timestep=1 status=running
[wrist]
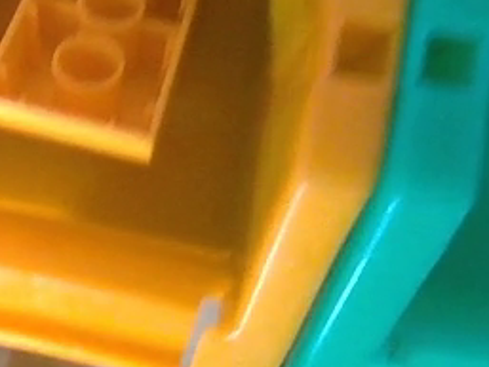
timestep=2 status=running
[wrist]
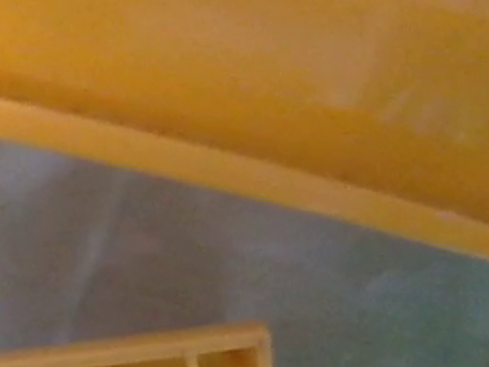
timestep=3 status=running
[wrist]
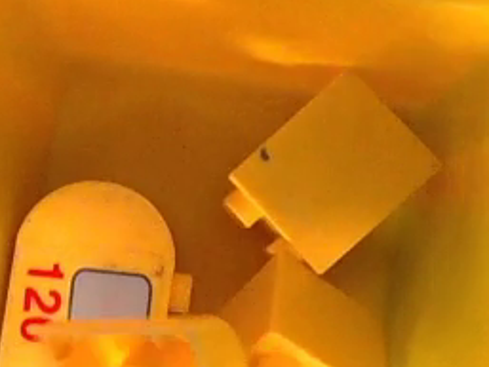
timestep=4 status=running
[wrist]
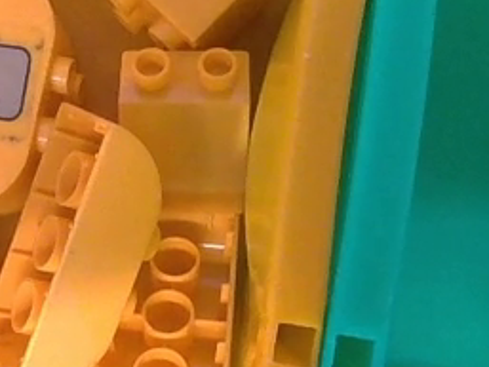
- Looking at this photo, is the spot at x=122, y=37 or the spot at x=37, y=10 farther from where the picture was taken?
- the spot at x=122, y=37
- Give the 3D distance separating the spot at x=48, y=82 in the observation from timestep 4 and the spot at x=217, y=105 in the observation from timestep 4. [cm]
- 4.2 cm
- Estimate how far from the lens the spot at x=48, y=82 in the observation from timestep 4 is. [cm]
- 18.0 cm
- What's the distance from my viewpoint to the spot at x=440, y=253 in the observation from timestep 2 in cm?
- 10.0 cm
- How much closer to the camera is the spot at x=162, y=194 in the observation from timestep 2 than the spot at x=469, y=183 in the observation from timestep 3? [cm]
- 7.0 cm
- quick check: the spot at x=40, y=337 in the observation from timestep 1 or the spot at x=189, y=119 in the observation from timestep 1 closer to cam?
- the spot at x=40, y=337 in the observation from timestep 1
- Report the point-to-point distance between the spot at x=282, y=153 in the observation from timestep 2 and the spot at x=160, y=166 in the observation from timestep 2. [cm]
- 0.9 cm
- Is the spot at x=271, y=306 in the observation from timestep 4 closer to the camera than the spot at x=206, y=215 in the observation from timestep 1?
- yep
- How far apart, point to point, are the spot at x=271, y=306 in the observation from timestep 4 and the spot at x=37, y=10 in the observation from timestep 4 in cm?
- 9.8 cm
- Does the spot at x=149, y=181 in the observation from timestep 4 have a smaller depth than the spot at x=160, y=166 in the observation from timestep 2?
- nope
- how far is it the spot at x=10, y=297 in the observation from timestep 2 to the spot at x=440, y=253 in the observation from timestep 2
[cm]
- 5.5 cm
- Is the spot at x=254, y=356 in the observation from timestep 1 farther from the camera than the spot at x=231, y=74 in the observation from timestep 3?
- nope
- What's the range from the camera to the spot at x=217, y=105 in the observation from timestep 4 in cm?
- 18.0 cm
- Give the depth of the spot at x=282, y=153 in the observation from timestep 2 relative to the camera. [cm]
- 5.7 cm
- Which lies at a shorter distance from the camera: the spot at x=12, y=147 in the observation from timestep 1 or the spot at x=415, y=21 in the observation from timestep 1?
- the spot at x=415, y=21 in the observation from timestep 1
